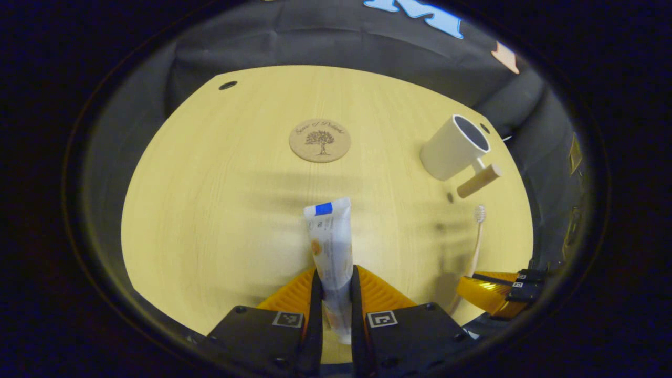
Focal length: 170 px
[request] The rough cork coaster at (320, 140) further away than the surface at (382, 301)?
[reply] Yes
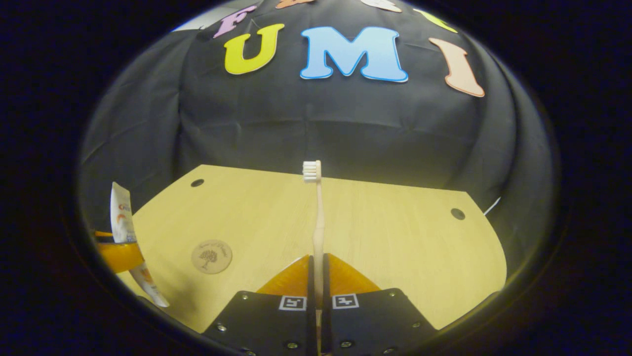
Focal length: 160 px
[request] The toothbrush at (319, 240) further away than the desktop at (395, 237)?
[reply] No
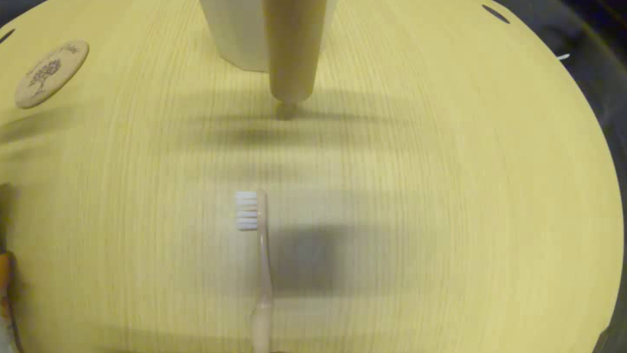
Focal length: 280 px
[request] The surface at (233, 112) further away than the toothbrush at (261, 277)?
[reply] Yes
